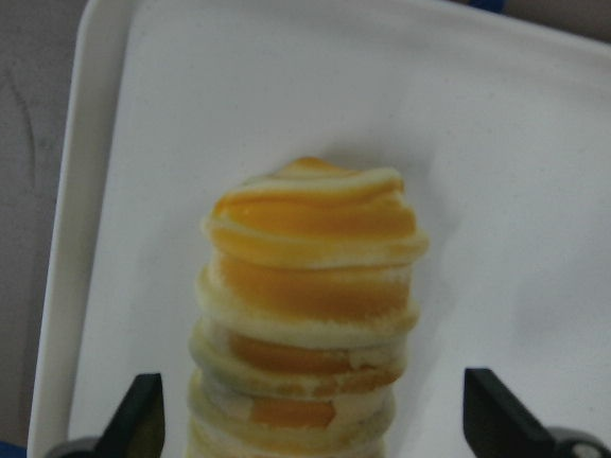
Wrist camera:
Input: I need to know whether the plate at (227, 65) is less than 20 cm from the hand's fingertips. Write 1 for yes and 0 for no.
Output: 1
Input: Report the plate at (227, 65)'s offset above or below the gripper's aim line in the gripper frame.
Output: up: 10.1 cm
